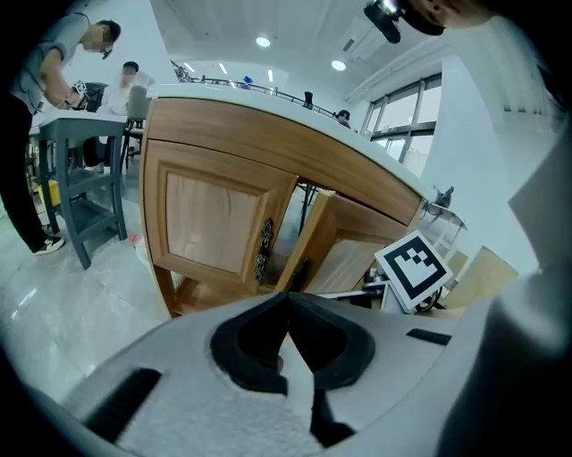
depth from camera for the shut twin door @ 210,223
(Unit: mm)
The camera is 224 mm from the shut twin door @ 210,223.
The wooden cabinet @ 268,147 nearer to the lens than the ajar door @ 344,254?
Yes
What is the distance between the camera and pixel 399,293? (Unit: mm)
Close to 91 mm.
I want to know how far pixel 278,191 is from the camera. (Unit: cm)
It's roughly 20.4 cm from the lens.
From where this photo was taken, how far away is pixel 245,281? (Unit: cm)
27.5 cm, roughly.
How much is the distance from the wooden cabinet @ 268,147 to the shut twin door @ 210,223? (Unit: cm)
My estimate is 16.1 cm.
